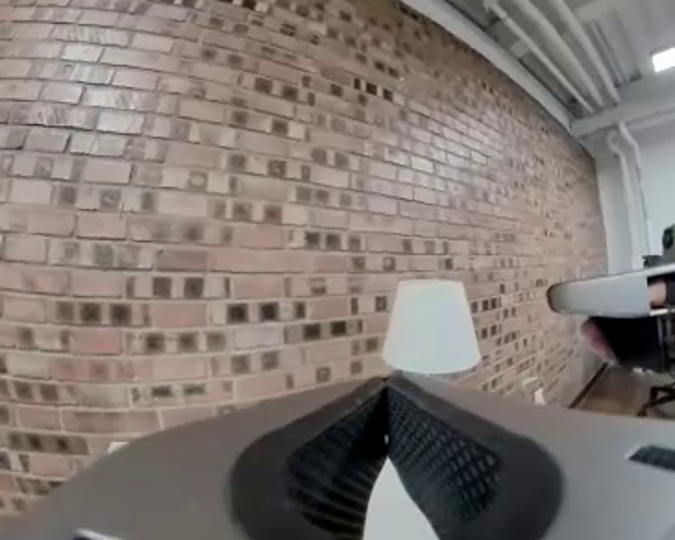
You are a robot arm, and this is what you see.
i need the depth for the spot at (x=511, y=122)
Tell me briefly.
Approximately 48.2 inches.
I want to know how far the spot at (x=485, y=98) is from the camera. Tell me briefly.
About 44.0 inches.
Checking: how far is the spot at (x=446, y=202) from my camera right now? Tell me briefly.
I'd estimate 37.3 inches.
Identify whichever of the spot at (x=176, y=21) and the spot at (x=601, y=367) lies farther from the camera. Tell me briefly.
That's the spot at (x=601, y=367).
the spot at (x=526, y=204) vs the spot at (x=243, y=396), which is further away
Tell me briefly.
I'd go with the spot at (x=526, y=204).
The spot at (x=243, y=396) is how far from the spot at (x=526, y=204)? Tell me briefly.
Looks like 59.1 inches.
